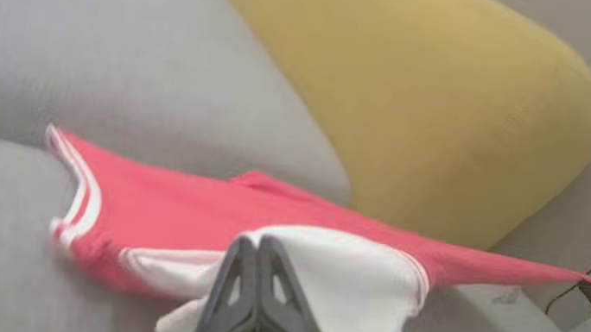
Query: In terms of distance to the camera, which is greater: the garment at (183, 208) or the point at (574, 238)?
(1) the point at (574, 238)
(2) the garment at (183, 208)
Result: (1)
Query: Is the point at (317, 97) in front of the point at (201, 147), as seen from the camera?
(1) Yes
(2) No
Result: (2)
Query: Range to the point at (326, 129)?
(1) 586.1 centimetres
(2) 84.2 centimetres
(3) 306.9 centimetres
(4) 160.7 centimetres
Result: (2)
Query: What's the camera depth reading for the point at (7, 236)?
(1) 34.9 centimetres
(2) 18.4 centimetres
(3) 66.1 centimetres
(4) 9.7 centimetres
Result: (2)
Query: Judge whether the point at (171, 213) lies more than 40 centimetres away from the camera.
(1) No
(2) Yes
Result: (1)
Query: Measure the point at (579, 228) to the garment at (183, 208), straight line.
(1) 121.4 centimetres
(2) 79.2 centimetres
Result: (2)
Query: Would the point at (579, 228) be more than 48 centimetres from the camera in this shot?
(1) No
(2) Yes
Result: (2)
